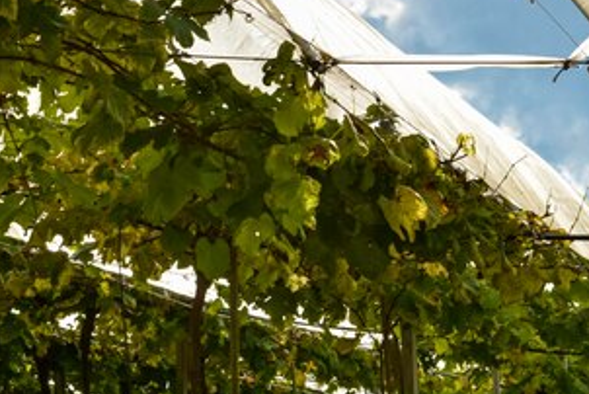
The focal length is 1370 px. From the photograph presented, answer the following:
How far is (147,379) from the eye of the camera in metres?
13.1

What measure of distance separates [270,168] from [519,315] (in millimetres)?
4002

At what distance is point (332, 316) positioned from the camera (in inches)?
235

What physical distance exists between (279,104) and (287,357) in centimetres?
814

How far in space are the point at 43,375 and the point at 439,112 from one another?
4.77 m

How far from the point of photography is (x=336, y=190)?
3.41 metres

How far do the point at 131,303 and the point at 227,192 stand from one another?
205 inches

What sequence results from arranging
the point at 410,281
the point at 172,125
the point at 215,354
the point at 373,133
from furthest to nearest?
1. the point at 215,354
2. the point at 410,281
3. the point at 373,133
4. the point at 172,125

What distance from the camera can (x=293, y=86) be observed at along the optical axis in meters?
3.77

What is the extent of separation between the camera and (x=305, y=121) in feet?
10.4

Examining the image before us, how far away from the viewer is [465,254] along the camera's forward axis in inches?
186

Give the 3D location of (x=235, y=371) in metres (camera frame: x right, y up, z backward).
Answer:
(-0.19, -0.57, -4.48)

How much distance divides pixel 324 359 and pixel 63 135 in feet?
21.9

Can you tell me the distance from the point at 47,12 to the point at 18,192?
7.29ft

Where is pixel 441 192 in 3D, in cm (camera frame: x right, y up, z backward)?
(47, 2, -446)

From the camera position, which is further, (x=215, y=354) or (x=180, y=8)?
(x=215, y=354)

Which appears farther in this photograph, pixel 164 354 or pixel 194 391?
pixel 164 354

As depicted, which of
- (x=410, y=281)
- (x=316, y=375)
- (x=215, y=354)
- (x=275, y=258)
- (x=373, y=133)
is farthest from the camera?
(x=316, y=375)

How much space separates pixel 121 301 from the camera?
8083mm

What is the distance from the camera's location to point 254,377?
45.6 ft

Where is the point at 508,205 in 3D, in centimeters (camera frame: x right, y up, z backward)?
(98, -4, -642)

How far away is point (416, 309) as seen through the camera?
18.5ft

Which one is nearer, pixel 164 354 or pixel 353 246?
pixel 353 246
